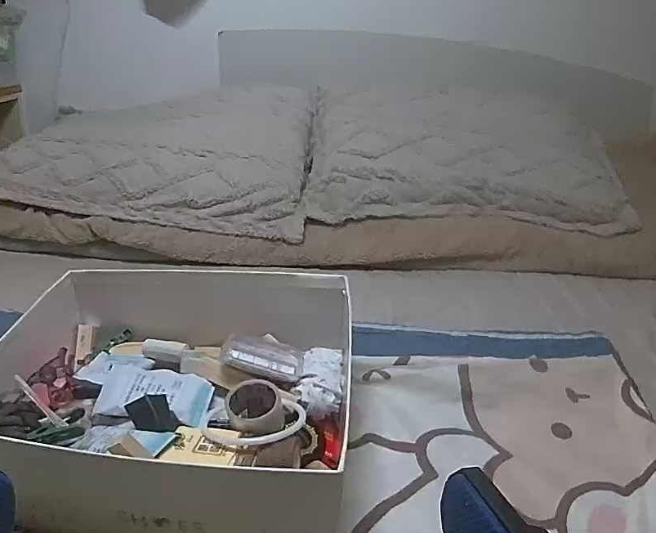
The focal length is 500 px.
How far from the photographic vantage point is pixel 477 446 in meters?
0.436

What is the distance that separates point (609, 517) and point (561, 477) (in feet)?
0.206

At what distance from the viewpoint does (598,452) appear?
423 mm

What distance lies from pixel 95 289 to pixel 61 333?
0.061 m

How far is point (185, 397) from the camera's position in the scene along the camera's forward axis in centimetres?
38.4

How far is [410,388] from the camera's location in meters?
0.506

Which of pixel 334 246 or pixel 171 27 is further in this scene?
pixel 171 27

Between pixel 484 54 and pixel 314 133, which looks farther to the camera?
pixel 484 54

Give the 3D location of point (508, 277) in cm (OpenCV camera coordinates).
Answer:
(31.7, 1.3, 84.4)

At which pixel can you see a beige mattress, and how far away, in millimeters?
(595, 304), 752 millimeters

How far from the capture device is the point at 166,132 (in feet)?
3.115

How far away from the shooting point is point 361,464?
0.418 meters

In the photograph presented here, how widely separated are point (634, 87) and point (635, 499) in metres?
1.186

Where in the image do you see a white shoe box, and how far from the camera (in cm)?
(162,521), 28.9 cm

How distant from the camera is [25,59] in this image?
109.4 centimetres

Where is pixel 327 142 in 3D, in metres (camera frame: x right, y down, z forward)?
(0.004, -0.236, 0.945)

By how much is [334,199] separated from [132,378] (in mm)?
553

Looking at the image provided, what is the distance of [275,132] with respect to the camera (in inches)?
37.50
